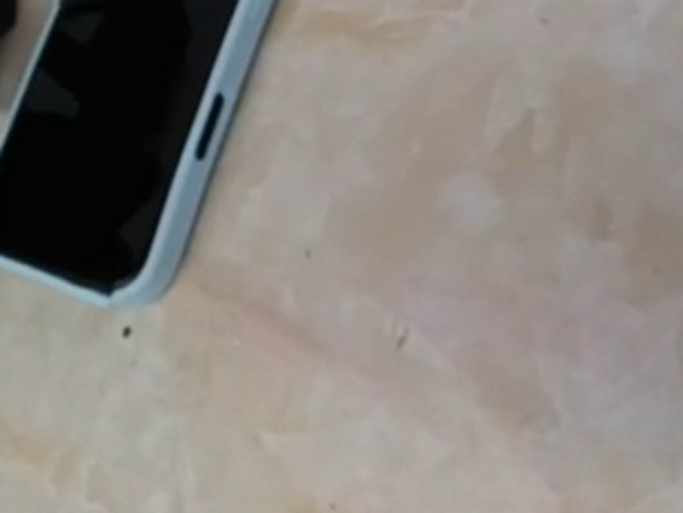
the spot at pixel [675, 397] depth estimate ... 0.236 metres.
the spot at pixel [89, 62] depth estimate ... 0.329 metres.
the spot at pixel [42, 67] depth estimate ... 0.338 metres.
